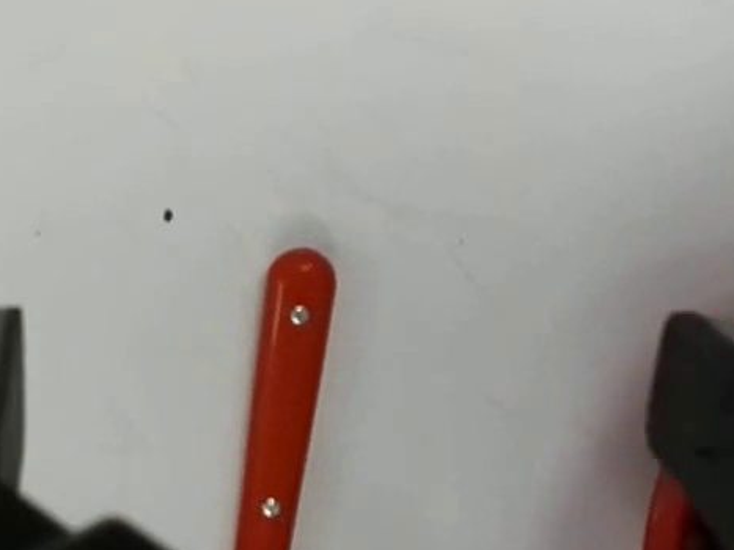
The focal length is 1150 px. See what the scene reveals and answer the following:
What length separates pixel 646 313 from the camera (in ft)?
1.07

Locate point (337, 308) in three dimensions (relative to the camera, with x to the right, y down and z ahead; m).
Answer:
(-0.009, 0.009, 0.315)

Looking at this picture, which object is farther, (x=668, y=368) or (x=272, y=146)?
(x=272, y=146)

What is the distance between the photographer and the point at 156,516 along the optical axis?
31.3cm

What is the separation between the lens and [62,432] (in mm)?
307

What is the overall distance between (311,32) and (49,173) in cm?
8.0

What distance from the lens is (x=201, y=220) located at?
30.8 cm

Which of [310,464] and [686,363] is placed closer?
[686,363]

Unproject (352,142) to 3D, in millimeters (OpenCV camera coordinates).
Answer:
(-4, -35, 312)

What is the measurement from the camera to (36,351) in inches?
11.98

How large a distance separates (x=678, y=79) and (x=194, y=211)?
0.426 feet

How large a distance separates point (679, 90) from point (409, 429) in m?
0.11

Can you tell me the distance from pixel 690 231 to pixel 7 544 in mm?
255

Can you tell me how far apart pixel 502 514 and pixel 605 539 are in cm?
2.7

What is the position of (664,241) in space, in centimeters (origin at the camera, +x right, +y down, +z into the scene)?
(7.5, -0.9, 32.4)

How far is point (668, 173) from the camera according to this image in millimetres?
323

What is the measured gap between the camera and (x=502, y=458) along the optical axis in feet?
1.06

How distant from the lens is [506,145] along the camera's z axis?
0.32 metres

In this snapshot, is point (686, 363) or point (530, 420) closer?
point (686, 363)

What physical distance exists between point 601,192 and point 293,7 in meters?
0.09

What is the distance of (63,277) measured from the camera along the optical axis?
0.30 metres
